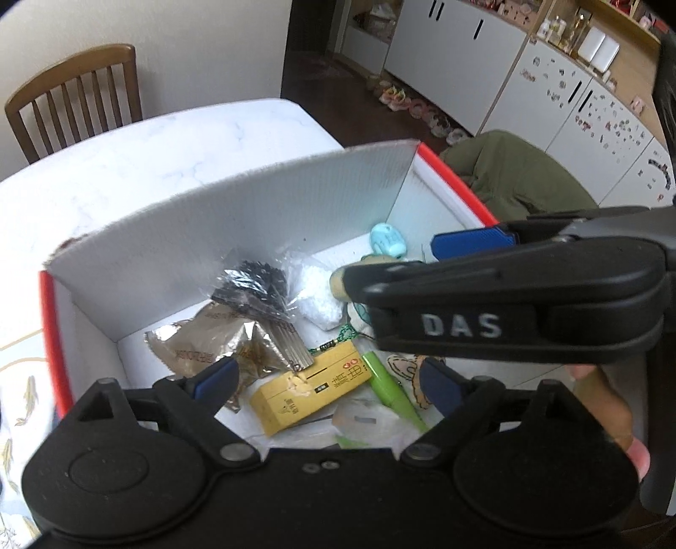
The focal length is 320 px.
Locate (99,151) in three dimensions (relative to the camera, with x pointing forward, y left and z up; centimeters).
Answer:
(30.5, 31.0, 18.3)

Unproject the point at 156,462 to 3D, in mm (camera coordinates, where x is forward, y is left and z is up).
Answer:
(51, 37, -37)

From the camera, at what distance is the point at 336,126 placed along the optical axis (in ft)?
5.552

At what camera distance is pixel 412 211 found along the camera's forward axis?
0.262m

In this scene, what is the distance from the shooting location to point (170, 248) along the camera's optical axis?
17.4 centimetres

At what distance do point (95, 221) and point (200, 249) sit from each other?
17.9 cm

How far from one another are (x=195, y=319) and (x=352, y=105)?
6.894 ft

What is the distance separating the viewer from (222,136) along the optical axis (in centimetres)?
34.7

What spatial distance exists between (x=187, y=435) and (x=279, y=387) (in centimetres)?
12.3

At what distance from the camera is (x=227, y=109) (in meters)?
0.382

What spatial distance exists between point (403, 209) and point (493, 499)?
25.6 cm

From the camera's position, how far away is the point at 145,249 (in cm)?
16.1

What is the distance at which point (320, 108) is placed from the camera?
1776 millimetres

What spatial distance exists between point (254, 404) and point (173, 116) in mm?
401

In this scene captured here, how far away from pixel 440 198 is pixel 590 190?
5.001ft

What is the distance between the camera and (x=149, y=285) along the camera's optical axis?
7.28 inches

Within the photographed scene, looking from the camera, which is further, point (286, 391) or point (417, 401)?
point (417, 401)

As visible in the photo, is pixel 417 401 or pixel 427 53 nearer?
pixel 417 401

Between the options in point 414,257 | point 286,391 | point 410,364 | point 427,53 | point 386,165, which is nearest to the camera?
point 286,391

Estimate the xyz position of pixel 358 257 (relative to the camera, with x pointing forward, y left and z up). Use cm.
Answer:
(28.3, -2.4, 2.8)

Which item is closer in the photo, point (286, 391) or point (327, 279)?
point (286, 391)

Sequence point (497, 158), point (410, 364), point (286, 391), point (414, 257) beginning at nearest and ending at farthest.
1. point (286, 391)
2. point (410, 364)
3. point (414, 257)
4. point (497, 158)

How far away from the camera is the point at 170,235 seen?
167 millimetres
